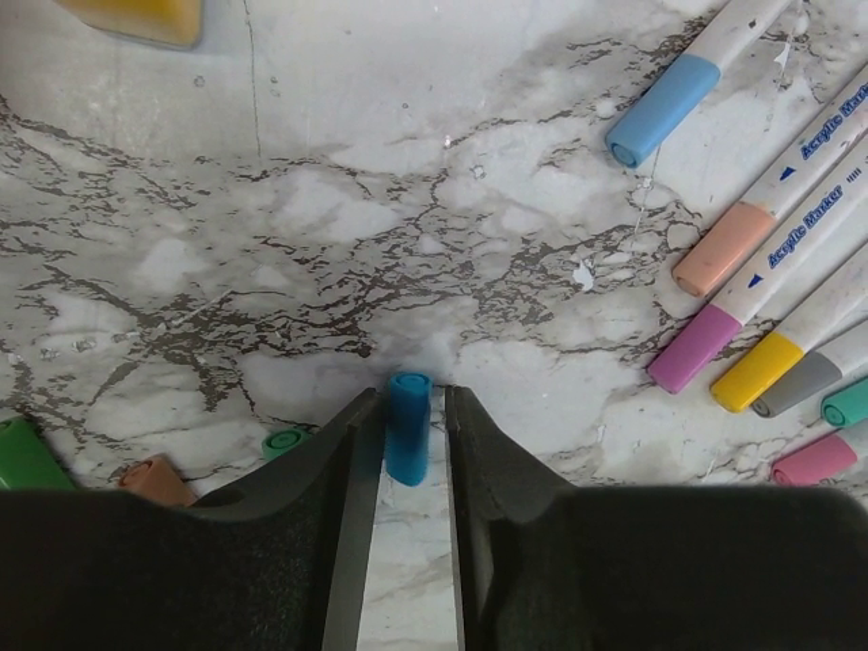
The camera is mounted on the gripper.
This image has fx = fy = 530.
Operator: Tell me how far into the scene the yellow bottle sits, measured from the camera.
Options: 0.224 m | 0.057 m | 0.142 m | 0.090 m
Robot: 0.090 m
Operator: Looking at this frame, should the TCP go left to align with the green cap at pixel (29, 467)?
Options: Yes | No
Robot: Yes
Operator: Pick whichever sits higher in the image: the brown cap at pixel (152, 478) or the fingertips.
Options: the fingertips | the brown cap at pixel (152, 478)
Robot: the fingertips
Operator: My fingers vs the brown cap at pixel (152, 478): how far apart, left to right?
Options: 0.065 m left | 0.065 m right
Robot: 0.065 m left
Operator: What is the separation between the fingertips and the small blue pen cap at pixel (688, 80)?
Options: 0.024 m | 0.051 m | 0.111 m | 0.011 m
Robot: 0.111 m
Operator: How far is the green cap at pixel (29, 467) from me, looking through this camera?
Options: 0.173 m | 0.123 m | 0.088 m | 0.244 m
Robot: 0.123 m
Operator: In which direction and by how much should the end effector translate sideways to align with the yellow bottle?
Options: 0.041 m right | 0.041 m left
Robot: 0.041 m left
